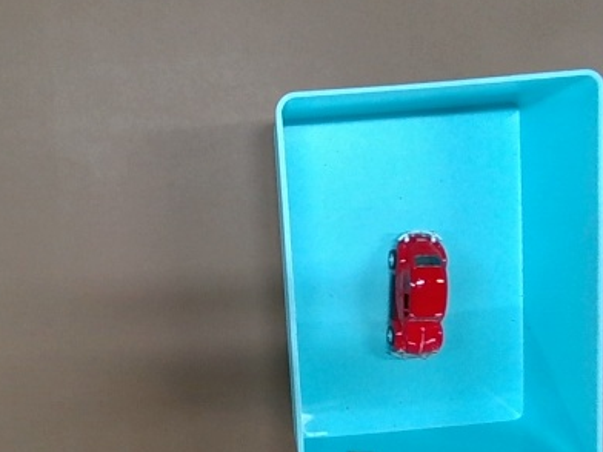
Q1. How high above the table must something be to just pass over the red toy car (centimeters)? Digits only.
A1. 4.4

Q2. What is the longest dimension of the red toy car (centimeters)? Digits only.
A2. 10.9

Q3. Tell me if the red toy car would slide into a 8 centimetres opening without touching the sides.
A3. yes

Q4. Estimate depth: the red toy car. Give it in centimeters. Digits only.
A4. 50.6

